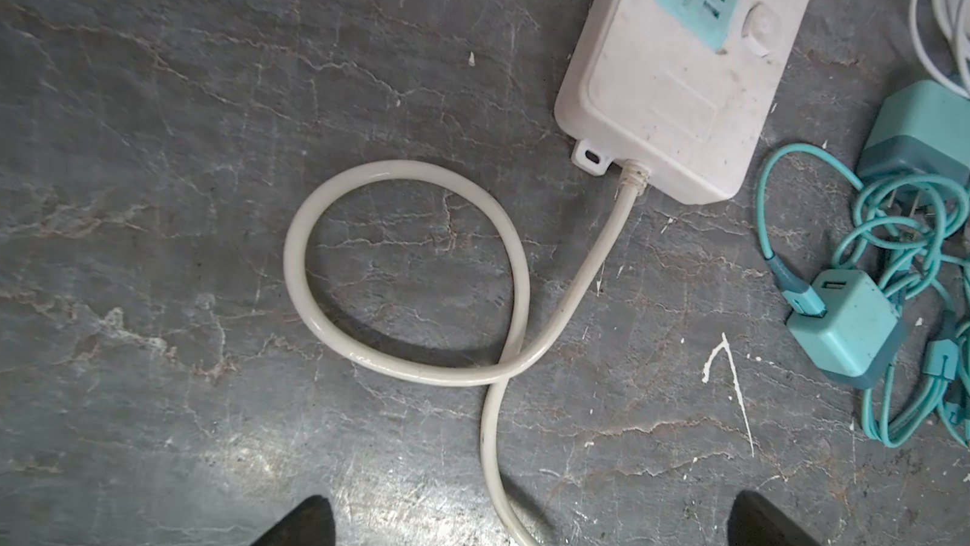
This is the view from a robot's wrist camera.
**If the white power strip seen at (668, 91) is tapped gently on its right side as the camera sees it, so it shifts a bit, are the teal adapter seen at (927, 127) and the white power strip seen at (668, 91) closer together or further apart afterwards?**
further apart

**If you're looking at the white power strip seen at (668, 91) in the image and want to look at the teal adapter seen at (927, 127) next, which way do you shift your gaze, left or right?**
right

